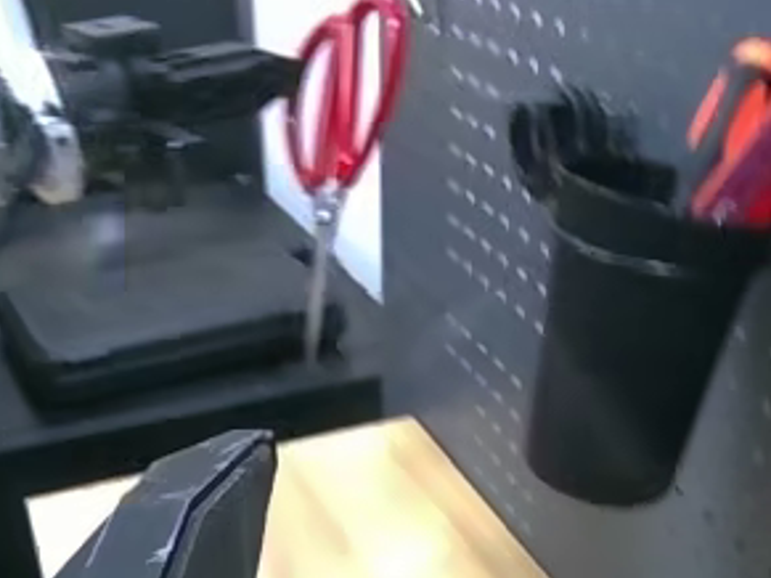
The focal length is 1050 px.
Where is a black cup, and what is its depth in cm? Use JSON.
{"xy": [650, 285], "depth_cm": 34.3}
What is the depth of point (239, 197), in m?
1.53
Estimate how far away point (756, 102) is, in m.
0.38
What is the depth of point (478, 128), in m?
0.64
